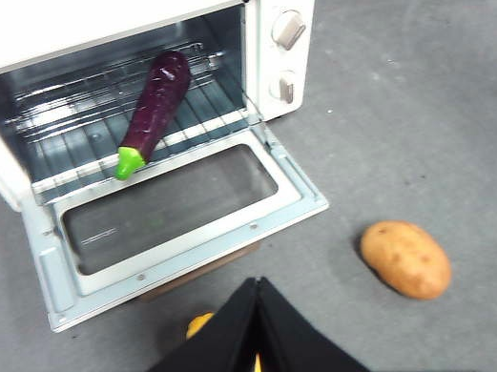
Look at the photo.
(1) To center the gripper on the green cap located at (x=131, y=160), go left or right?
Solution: Left.
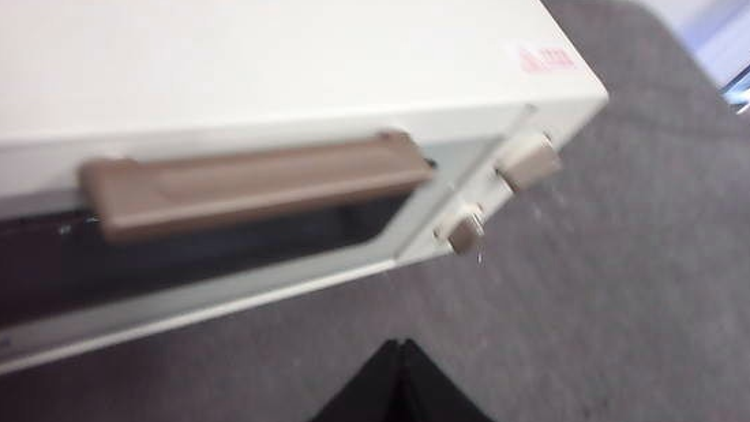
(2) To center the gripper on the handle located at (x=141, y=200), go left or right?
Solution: Left.
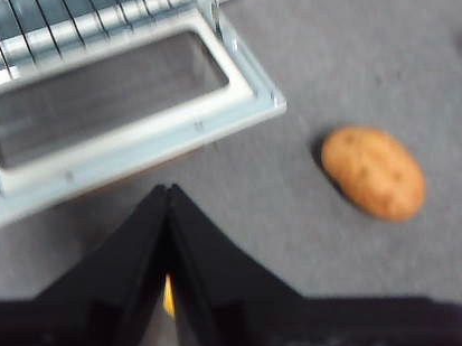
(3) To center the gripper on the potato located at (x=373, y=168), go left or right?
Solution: Right.
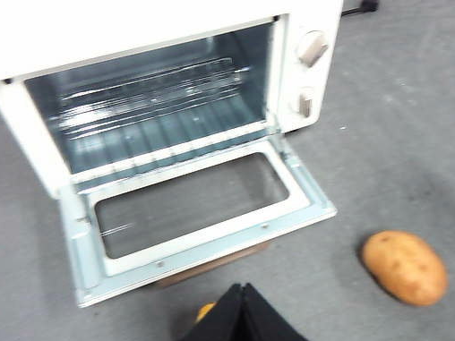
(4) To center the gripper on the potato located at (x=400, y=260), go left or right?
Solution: Right.
